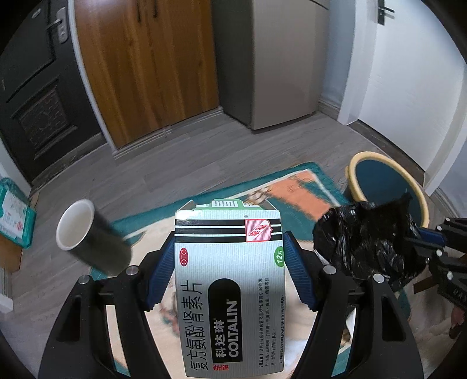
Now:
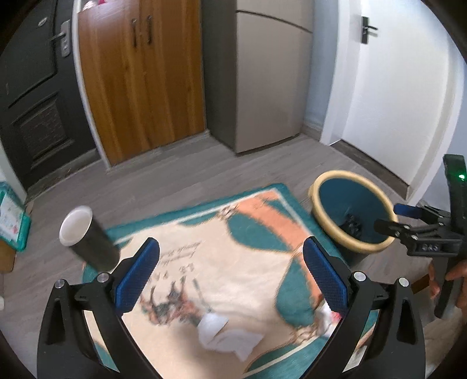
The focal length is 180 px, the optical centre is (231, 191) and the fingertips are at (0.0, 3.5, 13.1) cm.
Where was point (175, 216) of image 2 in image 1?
[198, 201]
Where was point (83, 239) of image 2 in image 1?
[84, 240]
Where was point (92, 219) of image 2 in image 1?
[95, 214]
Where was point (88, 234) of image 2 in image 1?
[89, 234]
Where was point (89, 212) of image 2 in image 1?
[91, 207]
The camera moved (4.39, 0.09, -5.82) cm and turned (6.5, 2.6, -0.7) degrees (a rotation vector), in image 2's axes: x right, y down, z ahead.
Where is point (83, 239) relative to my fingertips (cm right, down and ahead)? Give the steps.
In image 1: (84, 240)
Lens distortion: too large to triangulate
Estimated depth ≈ 20.2 cm
Right of the camera ≈ -23.0 cm
Down from the camera ≈ 7.5 cm
Offset = (right, down, depth) - fingertips = (-23.0, 7.5, 20.2) - (0.0, 3.5, 13.1) = (-23.0, 4.0, 7.1) cm
Between the fingers? no
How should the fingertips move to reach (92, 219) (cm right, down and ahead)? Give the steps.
In image 1: (95, 214)
Lens distortion: too large to triangulate
Estimated depth ≈ 23.0 cm
Right of the camera ≈ -23.0 cm
Down from the camera ≈ 4.7 cm
Offset = (right, down, depth) - fingertips = (-23.0, 4.7, 23.0) - (0.0, 3.5, 13.1) = (-23.0, 1.2, 9.9) cm
Between the fingers? no
